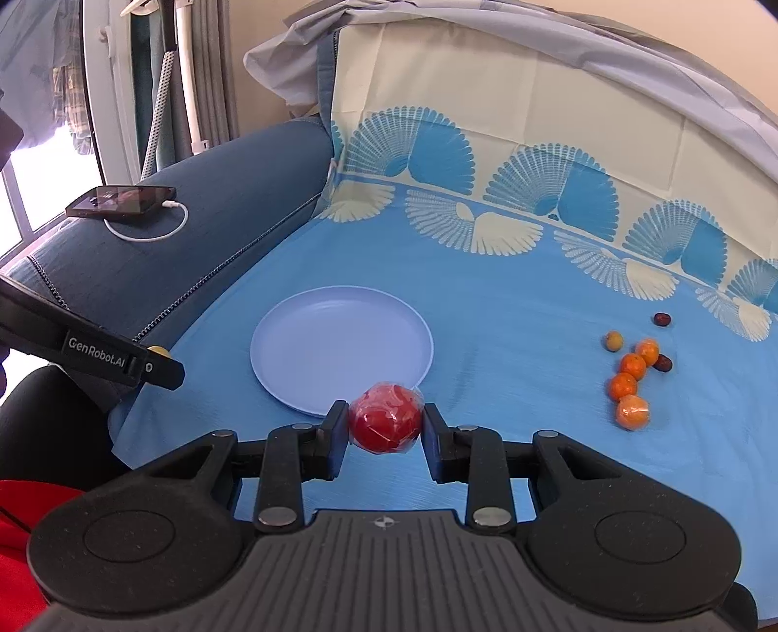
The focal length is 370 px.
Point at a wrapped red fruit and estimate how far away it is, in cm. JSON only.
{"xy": [385, 418], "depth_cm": 12.3}
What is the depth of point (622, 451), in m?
0.312
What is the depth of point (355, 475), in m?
0.301
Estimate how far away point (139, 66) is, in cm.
61.8
